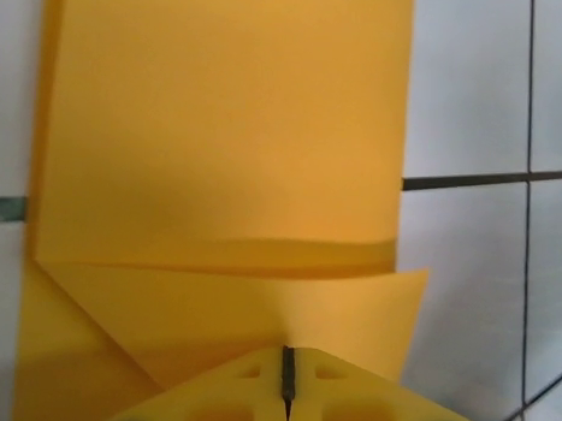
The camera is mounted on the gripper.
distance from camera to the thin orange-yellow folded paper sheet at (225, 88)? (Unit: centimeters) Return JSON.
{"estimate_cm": 10}

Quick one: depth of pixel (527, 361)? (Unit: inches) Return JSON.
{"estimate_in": 8}

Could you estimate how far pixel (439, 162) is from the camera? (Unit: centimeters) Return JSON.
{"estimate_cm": 15}

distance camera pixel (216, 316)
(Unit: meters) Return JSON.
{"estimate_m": 0.10}

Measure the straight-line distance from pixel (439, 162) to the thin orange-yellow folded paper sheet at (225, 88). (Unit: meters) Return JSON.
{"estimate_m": 0.08}

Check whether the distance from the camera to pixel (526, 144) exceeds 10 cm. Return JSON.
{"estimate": true}

